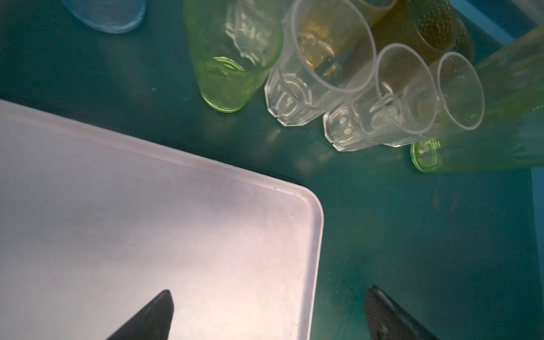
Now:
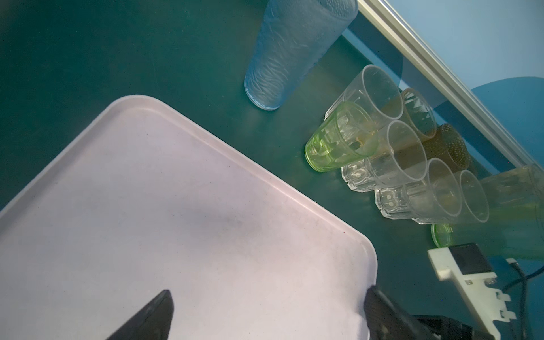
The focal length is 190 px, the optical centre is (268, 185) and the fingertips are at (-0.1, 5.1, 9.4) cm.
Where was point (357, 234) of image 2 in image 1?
[292, 187]
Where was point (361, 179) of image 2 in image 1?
[292, 109]
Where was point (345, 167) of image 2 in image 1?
[271, 95]
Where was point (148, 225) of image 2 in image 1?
out of view
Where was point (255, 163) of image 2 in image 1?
[102, 129]
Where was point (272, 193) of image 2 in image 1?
[149, 164]
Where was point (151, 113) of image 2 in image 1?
out of view
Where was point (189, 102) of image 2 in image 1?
out of view
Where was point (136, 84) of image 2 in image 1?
out of view
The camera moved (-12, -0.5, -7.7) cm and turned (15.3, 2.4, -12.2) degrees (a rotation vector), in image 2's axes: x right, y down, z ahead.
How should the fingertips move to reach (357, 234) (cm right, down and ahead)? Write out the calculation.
Match in image 1: (292, 187)
Lens distortion: small
Corrected for the turn = (292, 187) rotated by (-15.3, -2.4, 12.2) degrees = (278, 243)
Shift in x = 278 - 357 = -79 px
Pixels from centre = 278 - 268 = 10 px
Depth = (focal length * move right - pixels from centre * move ahead) / shift = (190 * (-12) - 10 * (-7.7)) / (-79) = (-2280 - (-77)) / (-79) = -2203 / (-79) = 27.9 cm
Right of the camera ~ 13.0 cm
Down from the camera ~ 6.6 cm
Offset = (right, down, depth) - fingertips = (13.0, 6.6, 27.9) - (-0.1, 5.1, 9.4) = (13.1, 1.5, 18.5) cm
Would the fingertips close on that exact spot? no
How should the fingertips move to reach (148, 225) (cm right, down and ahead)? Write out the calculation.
Match in image 1: out of view, so can't triangulate
Depth ~ 18.3 cm
Right of the camera ~ -11.6 cm
Down from the camera ~ 3.5 cm
Offset = (right, down, depth) - fingertips = (-11.6, 3.5, 18.3) - (-0.1, 5.1, 9.4) = (-11.5, -1.6, 8.9) cm
Would the fingertips close on that exact spot? no
